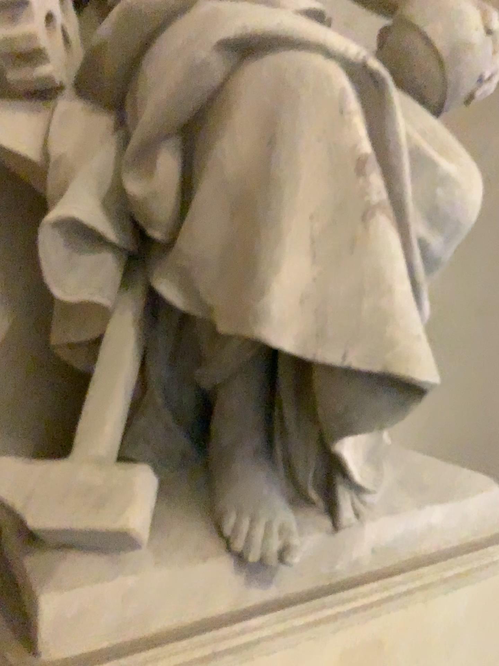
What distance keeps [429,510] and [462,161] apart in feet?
3.16

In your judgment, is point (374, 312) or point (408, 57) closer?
point (374, 312)

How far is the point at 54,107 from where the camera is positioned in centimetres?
149

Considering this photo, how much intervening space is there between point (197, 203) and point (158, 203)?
154mm

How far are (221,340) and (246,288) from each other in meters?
0.24

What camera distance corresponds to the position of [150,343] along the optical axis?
1.52 m

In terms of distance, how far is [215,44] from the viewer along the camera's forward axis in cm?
108

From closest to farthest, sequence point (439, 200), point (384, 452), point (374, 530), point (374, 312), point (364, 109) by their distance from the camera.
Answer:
point (374, 312) < point (364, 109) < point (439, 200) < point (374, 530) < point (384, 452)

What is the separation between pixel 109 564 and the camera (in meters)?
1.14

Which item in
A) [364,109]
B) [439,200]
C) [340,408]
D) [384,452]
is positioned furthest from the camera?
[384,452]

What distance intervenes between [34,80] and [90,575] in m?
1.19

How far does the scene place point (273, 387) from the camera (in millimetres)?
1353

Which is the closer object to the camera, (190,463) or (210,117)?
(210,117)

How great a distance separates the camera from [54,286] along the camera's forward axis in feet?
4.38

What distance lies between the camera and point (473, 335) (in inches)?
102

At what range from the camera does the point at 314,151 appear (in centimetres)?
99

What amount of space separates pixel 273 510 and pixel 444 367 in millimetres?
1608

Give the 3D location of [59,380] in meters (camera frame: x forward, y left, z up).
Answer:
(2.04, 0.69, -0.18)

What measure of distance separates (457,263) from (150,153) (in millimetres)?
1870

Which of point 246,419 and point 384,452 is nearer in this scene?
point 246,419

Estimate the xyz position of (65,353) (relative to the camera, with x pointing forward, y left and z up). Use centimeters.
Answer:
(158, 52, -6)

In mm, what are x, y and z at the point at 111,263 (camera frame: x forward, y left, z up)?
(1402, 346, 170)

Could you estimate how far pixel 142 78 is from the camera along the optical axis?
136 centimetres
